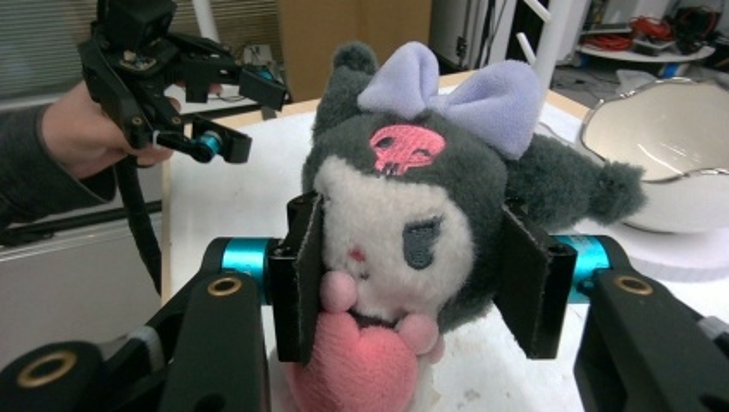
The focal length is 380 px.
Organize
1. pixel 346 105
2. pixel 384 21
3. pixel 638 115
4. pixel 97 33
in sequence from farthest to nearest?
pixel 384 21
pixel 638 115
pixel 97 33
pixel 346 105

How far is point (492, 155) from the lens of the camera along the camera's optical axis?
0.078m

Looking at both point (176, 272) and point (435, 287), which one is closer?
point (435, 287)

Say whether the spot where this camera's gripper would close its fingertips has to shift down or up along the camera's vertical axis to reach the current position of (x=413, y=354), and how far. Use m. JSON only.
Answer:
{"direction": "down", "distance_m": 0.024}

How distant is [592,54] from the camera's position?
8.185ft

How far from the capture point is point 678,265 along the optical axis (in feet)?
0.886

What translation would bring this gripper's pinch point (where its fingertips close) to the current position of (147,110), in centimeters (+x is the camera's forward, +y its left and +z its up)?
(13.5, 15.4, 7.0)

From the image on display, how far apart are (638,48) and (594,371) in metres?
2.946

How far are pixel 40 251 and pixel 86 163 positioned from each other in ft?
4.216

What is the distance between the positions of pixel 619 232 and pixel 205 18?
2.079m

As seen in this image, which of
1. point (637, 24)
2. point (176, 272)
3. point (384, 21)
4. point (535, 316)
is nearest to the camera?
point (535, 316)

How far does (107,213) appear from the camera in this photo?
136.5 cm

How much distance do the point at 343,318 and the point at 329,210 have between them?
2.2 centimetres

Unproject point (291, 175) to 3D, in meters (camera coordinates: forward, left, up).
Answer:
(0.403, 0.078, 0.032)

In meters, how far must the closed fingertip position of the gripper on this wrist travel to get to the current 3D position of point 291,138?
0.381

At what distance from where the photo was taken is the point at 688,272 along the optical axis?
270 mm

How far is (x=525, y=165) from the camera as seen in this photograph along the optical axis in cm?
8.4

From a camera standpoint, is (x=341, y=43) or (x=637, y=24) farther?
(x=637, y=24)

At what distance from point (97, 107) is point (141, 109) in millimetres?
42

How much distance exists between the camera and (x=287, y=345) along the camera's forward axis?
0.227 feet

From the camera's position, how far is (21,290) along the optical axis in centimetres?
110.7

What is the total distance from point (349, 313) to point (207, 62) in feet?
0.918

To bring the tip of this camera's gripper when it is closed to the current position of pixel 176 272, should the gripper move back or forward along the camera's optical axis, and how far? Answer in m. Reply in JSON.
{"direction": "forward", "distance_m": 0.188}

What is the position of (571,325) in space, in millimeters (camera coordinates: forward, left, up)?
(247, -138, -80)

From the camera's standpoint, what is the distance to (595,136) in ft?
1.044

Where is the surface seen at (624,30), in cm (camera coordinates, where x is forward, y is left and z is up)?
(233.3, -164.2, 110.6)

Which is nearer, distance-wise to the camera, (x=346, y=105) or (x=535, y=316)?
(x=535, y=316)
